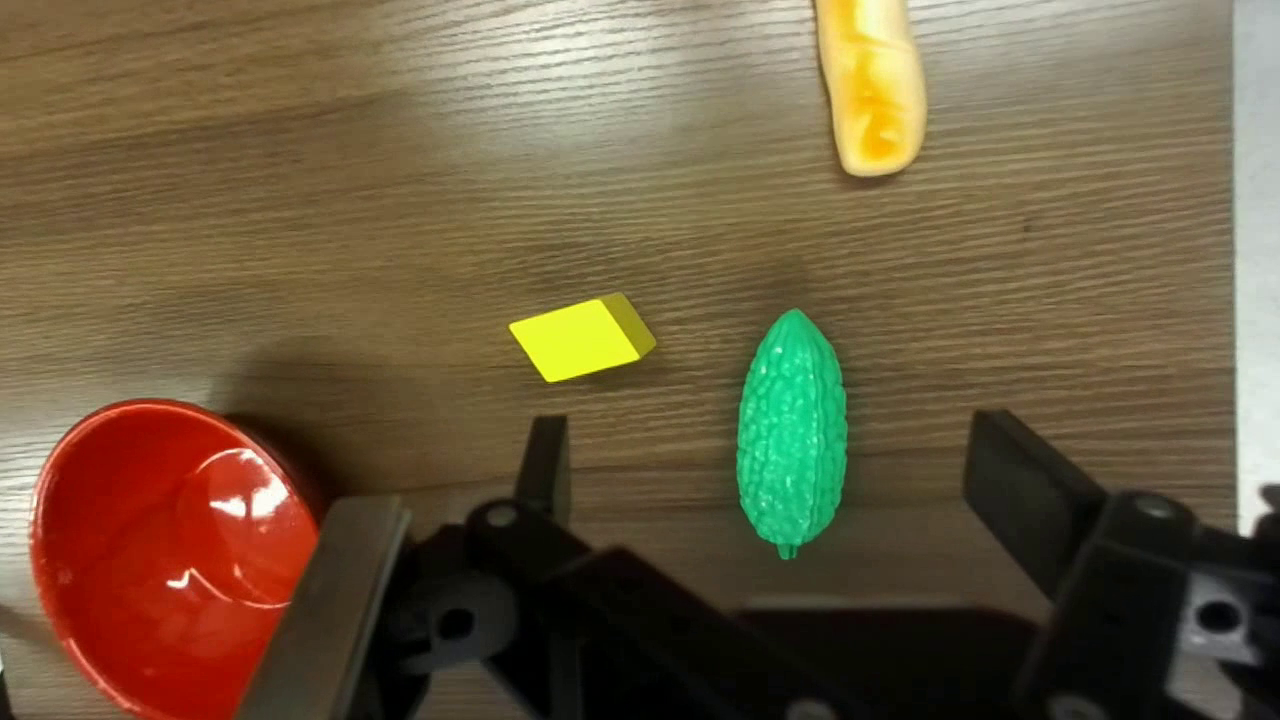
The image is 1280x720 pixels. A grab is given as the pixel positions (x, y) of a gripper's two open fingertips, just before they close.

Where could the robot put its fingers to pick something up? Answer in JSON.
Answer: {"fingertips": [[578, 277], [610, 387]]}

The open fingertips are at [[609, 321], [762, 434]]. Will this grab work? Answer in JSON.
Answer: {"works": false, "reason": "finger_hits_object"}

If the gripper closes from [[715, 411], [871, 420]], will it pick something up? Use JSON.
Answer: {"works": true}

